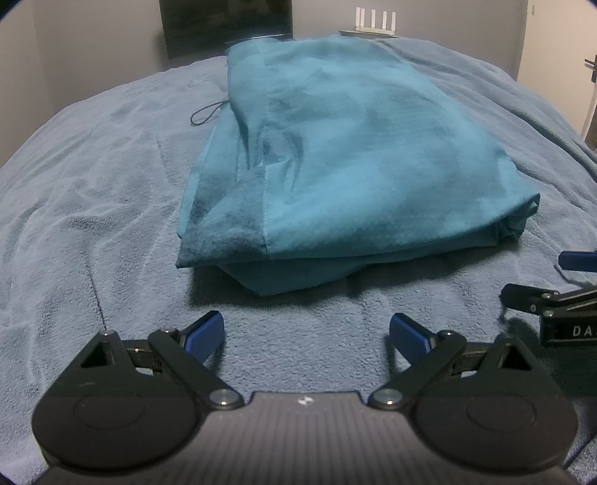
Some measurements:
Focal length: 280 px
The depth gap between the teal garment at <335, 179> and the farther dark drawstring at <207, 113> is 21.8 centimeters.
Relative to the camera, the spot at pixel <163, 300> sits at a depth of 18.8 centimeters.
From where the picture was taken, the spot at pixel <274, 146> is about 21.9 centimeters away.
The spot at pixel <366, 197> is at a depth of 17.4 centimeters.
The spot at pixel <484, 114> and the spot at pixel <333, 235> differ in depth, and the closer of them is the spot at pixel <333, 235>.
